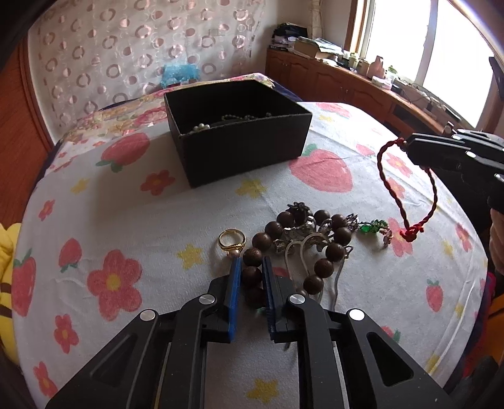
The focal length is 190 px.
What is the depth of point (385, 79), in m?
0.942
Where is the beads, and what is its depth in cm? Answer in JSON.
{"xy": [324, 267], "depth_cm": 11.4}
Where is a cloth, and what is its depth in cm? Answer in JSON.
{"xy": [157, 220], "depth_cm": 14.7}
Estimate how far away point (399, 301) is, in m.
0.114
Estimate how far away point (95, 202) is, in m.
0.152
